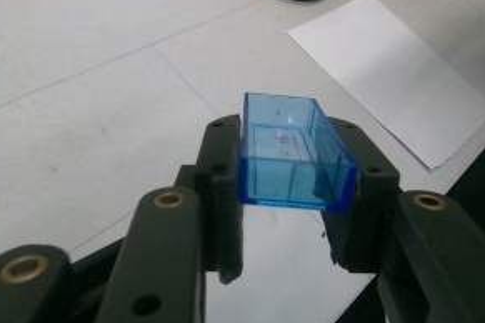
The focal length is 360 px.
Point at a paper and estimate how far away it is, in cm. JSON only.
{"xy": [370, 52], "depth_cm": 28.6}
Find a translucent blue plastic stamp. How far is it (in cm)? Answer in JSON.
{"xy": [312, 167], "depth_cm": 8.6}
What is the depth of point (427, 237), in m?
0.07
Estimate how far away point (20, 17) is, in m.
0.22
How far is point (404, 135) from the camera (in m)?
0.25
